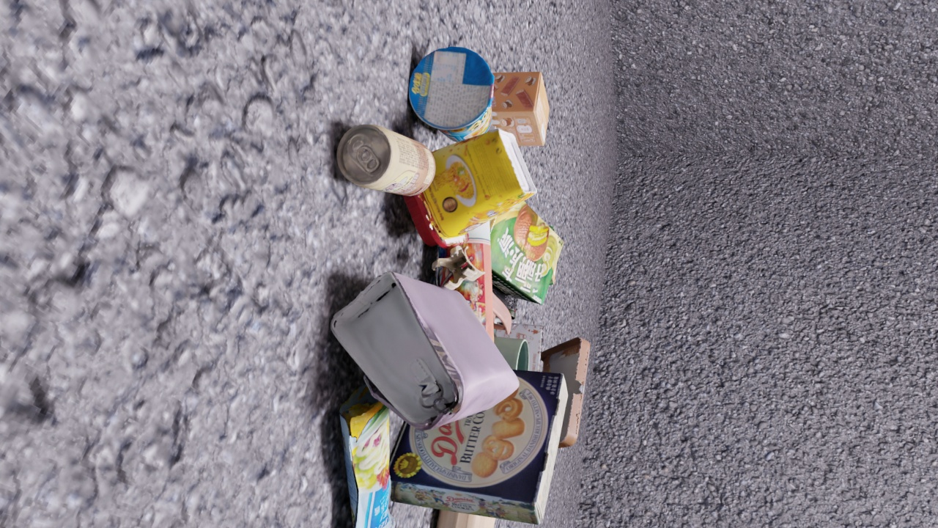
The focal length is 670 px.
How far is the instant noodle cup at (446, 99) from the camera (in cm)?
81.2
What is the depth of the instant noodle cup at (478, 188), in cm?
75.5
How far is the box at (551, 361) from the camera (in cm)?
108.8
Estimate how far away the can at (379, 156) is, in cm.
65.5
